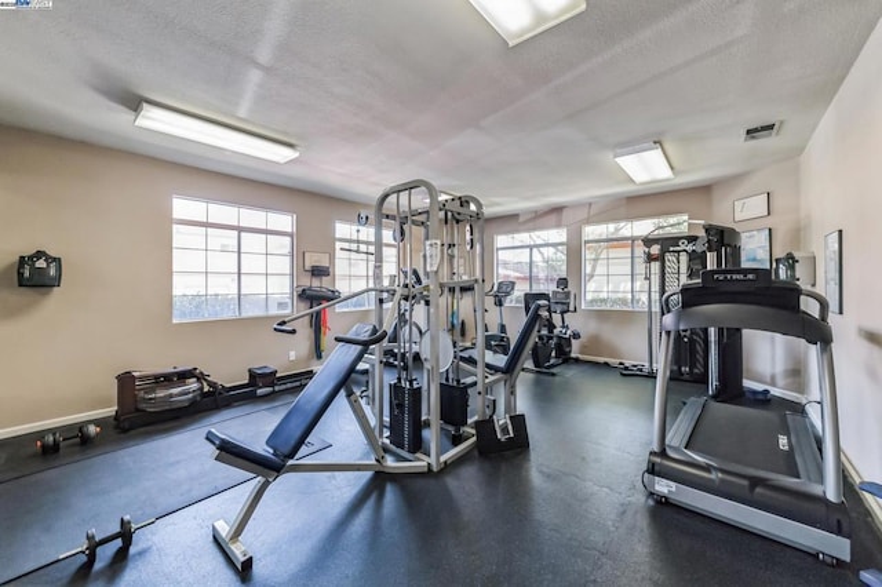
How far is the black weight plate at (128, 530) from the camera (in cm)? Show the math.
Endpoints: (127, 515), (126, 549)
Actual span ≈ 17.8 cm
Apparent span = √((127 − 126)² + (549 − 515)²) = 34 px
Focal length ≈ 360 px
Depth = focal length × actual span ÷ apparent span = 360 × 17.8 ÷ 34 = 188.5 cm
